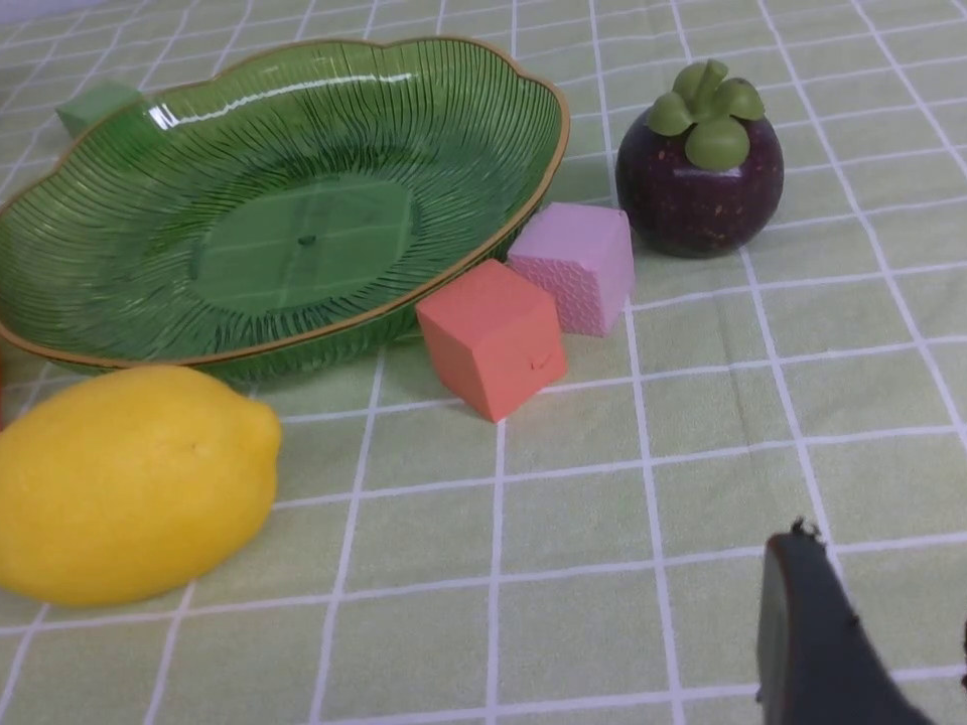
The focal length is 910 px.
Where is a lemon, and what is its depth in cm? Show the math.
Location: (120, 496)
Opposite edges: (91, 377), (151, 596)
Apparent size = √((151 − 91)² + (596 − 377)²) = 227 px
Real size ≈ 6.5 cm
Distance = focal length × real size / apparent size = 910 × 6.5 / 227 = 26.1 cm
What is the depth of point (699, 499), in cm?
27.5
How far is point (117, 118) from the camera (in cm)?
45.0
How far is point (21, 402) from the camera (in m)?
0.37
